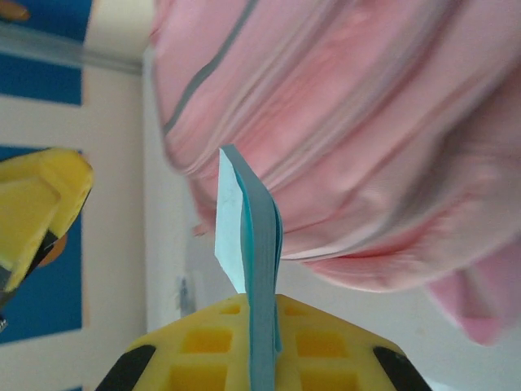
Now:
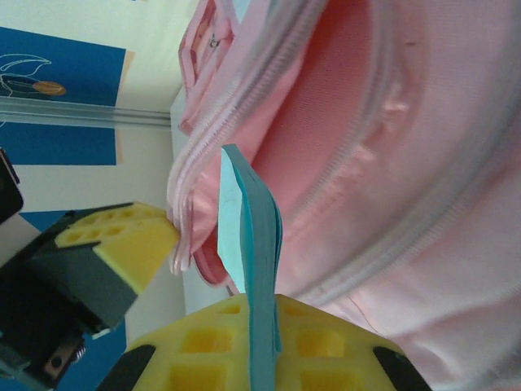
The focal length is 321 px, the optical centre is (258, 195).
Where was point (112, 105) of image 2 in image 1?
[80, 41]
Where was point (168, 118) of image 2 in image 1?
[140, 65]
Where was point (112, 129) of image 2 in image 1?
[79, 70]
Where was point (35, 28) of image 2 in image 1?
out of view
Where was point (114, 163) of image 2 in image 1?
[78, 105]
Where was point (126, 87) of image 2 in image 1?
[96, 23]
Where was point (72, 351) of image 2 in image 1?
moved
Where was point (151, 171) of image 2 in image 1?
[118, 119]
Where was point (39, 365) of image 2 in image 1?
out of view
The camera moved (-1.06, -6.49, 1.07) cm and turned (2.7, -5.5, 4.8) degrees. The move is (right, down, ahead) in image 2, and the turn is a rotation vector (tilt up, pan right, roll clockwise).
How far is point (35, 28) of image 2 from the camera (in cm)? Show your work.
In image 1: out of view, so can't triangulate
Depth by eye ≈ 50.8 cm
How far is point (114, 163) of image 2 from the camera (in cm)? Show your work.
In image 1: (78, 105)
Lens distortion: small
Without the rotation = (78, 105) rotated by (-2.7, 5.5, -4.8) degrees = (112, 138)
Parallax in y = 138 - 163 = -25 px
Pixels from centre = 138 - 195 = -57 px
Depth = (focal length × move down - pixels from centre × move ahead) / parallax = (321 × (-6.49) - (-57) × 1.07) / (-25) = (-2083.29 - (-60.99)) / (-25) = -2022.3 / (-25) = 80.9 cm
